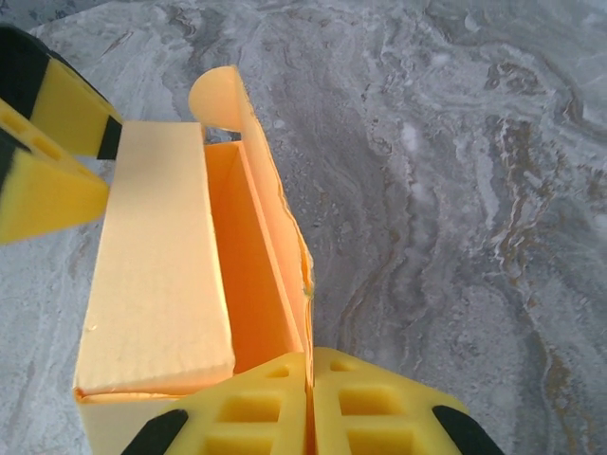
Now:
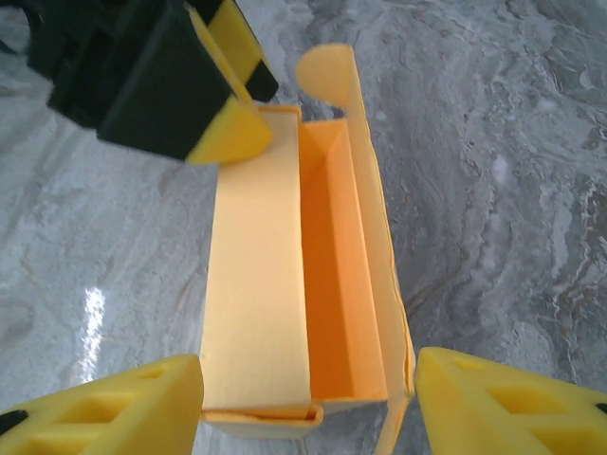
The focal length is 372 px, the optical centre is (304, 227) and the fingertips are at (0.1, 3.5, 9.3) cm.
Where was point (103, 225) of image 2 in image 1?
[16, 330]
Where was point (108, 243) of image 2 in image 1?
[25, 348]
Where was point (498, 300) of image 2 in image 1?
[440, 272]
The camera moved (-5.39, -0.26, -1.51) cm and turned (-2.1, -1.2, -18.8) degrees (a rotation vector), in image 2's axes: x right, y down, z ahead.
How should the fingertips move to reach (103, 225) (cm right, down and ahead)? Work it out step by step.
Match in image 1: (16, 330)
Lens distortion: small
Without the rotation = (16, 330) rotated by (2.1, 1.2, 18.8) degrees = (14, 220)
Parallax in x = 14 - 103 = -89 px
Pixels from centre = 14 - 304 = -290 px
Depth = (focal length * move right - pixels from centre * move ahead) / parallax = (372 * (-5.39) - (-290) * (-1.51)) / (-89) = (-2005.08 - 437.9) / (-89) = -2442.98 / (-89) = 27.4 cm
Right of the camera = (x - centre x) * depth / focal length = (103 - 304) * 27.4 / 372 = -14.8 cm
Down from the camera = (y - centre y) * depth / focal length = (225 - 227) * 27.4 / 372 = -0.1 cm
Offset = (right, down, depth) - fingertips = (-14.8, -0.1, 27.4) - (0.1, 3.5, 9.3) = (-14.9, -3.6, 18.1) cm
Would the fingertips close on that exact spot? no
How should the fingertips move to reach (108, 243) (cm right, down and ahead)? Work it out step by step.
Match in image 1: (25, 348)
Lens distortion: small
Without the rotation = (25, 348) rotated by (2.1, 1.2, 18.8) degrees = (17, 239)
Parallax in x = 17 - 108 = -91 px
Pixels from centre = 17 - 304 = -287 px
Depth = (focal length * move right - pixels from centre * move ahead) / parallax = (372 * (-5.39) - (-287) * (-1.51)) / (-91) = (-2005.08 - 433.37) / (-91) = -2438.45 / (-91) = 26.8 cm
Right of the camera ~ -14.3 cm
Down from the camera ~ 1.1 cm
Offset = (right, down, depth) - fingertips = (-14.3, 1.1, 26.8) - (0.1, 3.5, 9.3) = (-14.4, -2.4, 17.5) cm
Would the fingertips close on that exact spot? no
